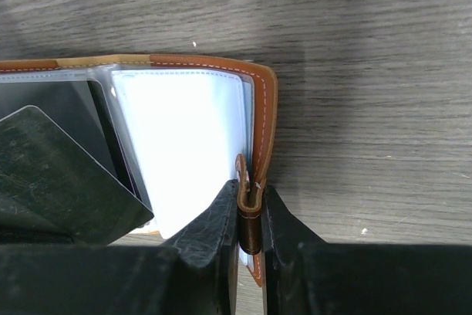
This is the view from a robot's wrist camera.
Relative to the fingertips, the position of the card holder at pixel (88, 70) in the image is higher.
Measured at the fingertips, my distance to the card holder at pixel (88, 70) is 8.5 cm.
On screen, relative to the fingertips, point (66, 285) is lower.
